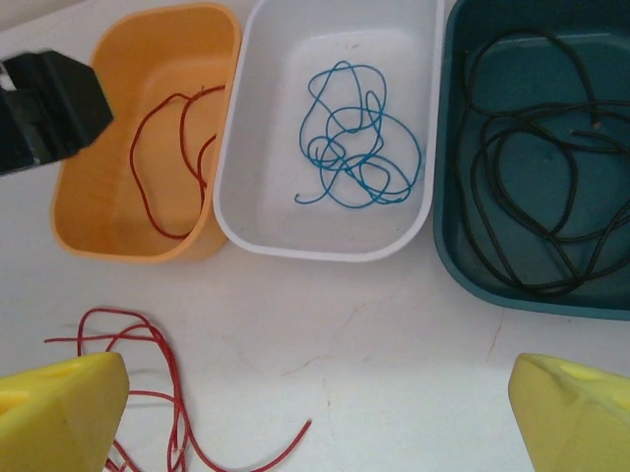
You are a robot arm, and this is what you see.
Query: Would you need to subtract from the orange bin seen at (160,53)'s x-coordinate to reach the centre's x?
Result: no
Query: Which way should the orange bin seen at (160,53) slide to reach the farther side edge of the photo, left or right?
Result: right
